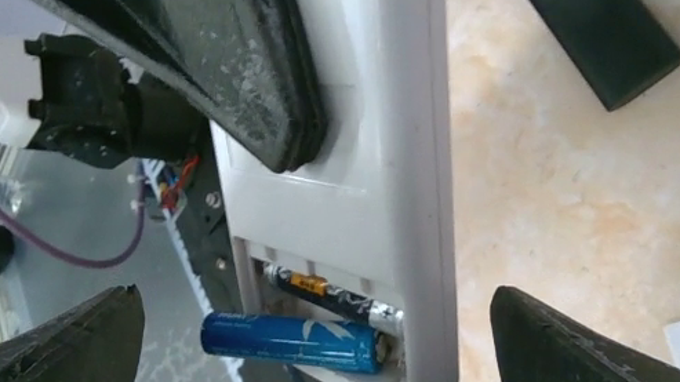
Are the gripper fingertips closer than 66 millimeters to the small blue battery? Format: JSON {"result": true}
